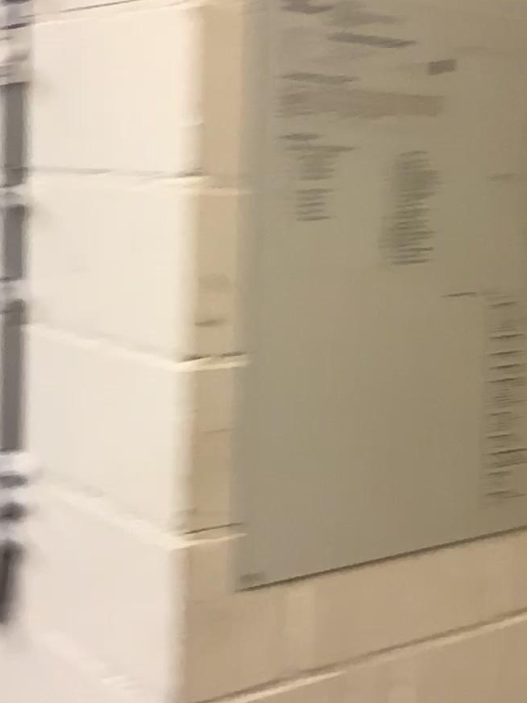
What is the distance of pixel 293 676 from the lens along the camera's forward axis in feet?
3.73

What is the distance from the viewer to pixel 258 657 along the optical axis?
3.66ft

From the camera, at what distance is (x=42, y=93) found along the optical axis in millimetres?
1199

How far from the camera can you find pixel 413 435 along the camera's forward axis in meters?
1.16

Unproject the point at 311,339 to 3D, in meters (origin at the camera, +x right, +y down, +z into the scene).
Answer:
(0.04, -0.01, 1.11)

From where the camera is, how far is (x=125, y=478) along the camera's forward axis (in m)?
1.22

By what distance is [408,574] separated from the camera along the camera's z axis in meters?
1.19

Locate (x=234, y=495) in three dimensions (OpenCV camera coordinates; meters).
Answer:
(-0.02, 0.12, 1.08)

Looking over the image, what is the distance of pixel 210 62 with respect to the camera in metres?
1.10

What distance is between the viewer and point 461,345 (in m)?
1.18

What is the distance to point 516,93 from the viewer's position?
1.18 m

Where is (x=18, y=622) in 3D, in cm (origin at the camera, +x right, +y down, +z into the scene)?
(-26, 29, 143)
